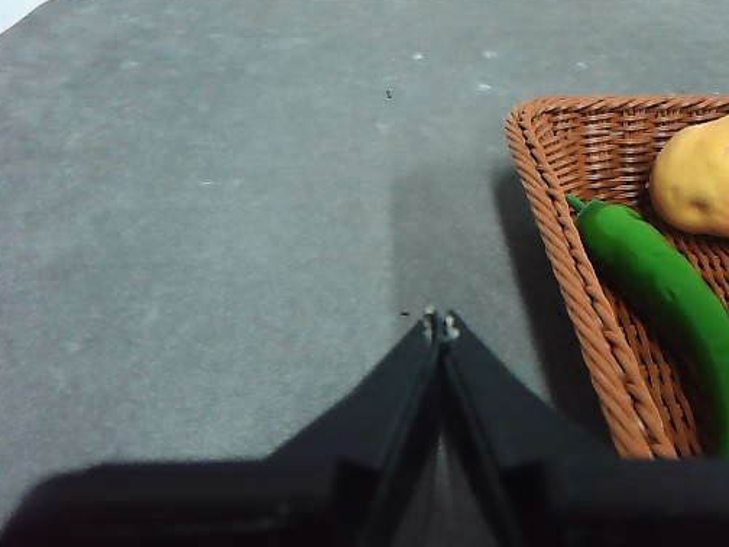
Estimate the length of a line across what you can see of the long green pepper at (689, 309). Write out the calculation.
Actual span ≈ 3.1 cm
Opposite edges: (652, 332), (715, 294)
Span in the image = √((715 − 652)² + (332 − 294)²) = 74 px
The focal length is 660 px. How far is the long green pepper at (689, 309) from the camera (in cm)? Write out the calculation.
Distance = focal length × actual span / span in the image = 660 × 3.1 / 74 = 27.6 cm
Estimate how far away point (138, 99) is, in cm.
48.6
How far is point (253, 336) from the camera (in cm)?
28.9
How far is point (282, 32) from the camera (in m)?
0.620
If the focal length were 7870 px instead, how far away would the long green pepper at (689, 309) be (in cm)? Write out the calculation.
Distance = focal length × actual span / span in the image = 7870 × 3.1 / 74 = 329.7 cm
